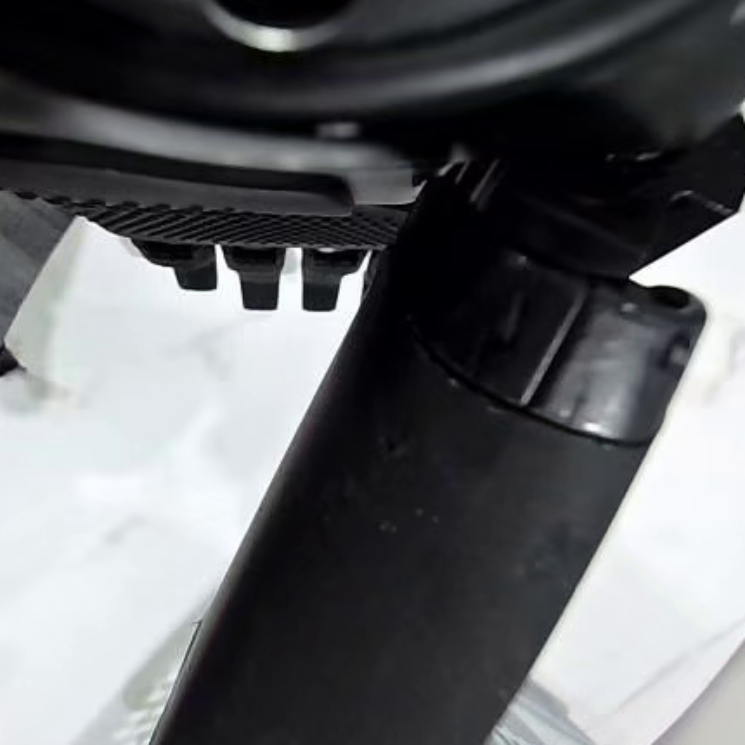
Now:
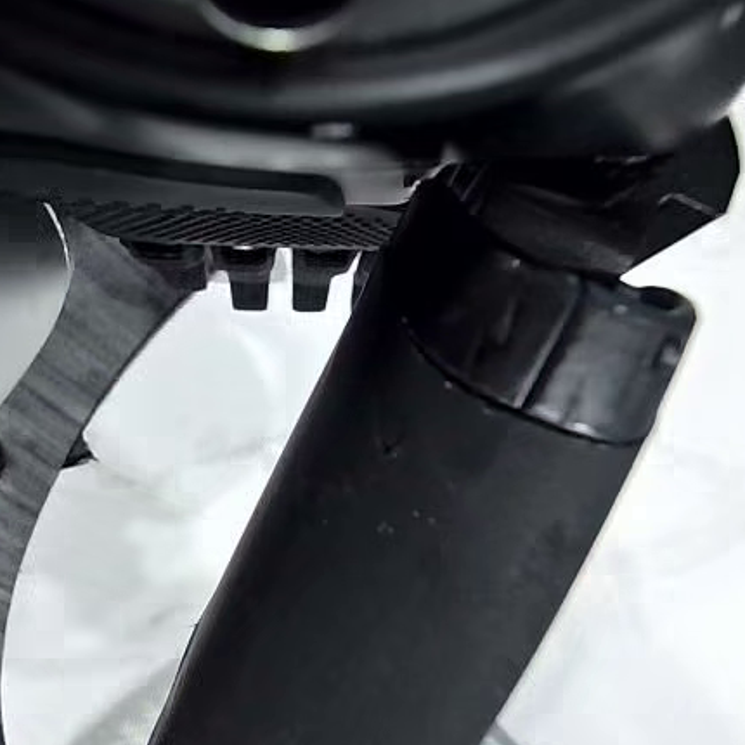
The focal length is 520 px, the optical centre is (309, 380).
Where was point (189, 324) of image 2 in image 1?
hidden
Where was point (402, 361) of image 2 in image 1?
on the gripper
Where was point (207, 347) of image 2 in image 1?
hidden
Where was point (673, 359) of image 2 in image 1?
on the gripper
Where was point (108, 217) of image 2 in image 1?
on the gripper
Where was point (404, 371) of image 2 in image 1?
on the gripper
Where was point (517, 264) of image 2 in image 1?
on the gripper
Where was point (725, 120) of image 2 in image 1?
on the gripper
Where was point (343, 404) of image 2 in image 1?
on the gripper
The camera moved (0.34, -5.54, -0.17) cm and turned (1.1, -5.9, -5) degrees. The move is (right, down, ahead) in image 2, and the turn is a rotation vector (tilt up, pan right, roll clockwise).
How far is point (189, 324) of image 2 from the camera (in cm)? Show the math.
Match in image 1: hidden, so can't triangulate
Depth ≈ 21.7 cm
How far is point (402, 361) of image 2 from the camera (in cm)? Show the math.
Match in image 1: it moves with the camera, so can't triangulate
Depth ≈ 6.2 cm
